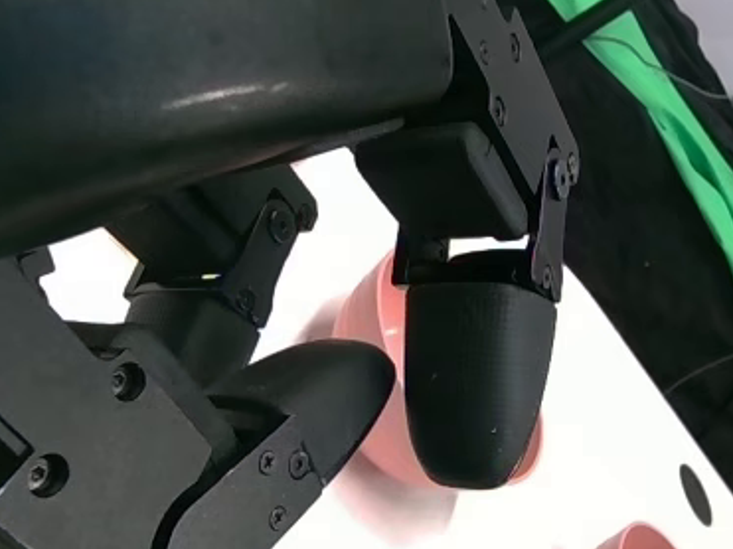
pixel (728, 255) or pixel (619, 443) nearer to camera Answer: pixel (619, 443)
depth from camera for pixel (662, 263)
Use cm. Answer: 90.3 centimeters
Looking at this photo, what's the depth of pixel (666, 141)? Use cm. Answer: 86.2 centimeters
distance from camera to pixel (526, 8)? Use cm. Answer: 81.9 centimeters
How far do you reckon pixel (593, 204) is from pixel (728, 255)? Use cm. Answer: 17.6 centimeters
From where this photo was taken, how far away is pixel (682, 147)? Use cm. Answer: 91.1 centimeters
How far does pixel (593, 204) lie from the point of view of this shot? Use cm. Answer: 88.3 centimeters
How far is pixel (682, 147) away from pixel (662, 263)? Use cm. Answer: 14.4 centimeters
